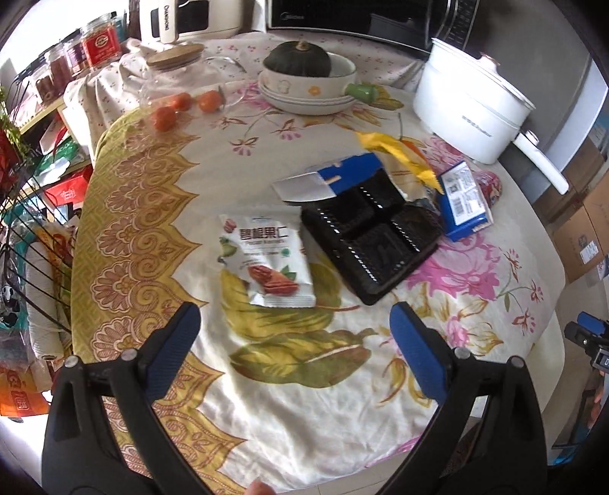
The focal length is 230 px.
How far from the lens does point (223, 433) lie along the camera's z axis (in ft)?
0.426

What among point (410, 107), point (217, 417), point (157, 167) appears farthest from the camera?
point (410, 107)

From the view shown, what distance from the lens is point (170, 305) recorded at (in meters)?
0.178

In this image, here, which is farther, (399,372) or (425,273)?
(425,273)

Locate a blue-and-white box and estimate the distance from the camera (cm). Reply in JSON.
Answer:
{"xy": [463, 200], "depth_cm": 21.1}

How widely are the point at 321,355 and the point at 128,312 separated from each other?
0.580 feet

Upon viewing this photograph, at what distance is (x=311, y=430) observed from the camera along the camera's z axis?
0.449 feet

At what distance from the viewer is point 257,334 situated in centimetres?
17.6

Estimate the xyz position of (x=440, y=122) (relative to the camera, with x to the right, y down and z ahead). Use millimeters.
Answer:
(253, -203, 309)

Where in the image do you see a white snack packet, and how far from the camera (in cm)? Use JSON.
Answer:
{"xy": [268, 261], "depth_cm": 19.6}

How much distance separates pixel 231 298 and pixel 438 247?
220 millimetres

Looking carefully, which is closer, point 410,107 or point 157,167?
point 157,167

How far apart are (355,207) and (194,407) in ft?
0.729

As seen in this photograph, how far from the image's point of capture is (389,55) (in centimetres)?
37.2

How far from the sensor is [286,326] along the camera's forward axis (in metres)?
0.180

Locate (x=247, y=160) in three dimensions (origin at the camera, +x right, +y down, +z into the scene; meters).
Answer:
(-0.057, -0.096, 0.270)

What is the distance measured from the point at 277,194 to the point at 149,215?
0.144 metres

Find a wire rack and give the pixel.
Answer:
(27, 243)

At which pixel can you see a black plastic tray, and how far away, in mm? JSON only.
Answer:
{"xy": [371, 236], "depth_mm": 193}

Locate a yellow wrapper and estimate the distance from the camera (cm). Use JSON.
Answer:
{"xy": [396, 152], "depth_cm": 18.7}

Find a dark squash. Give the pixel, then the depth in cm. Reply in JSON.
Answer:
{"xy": [305, 72], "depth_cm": 26.8}

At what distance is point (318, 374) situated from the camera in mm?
162

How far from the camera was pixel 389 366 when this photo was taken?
0.548 feet
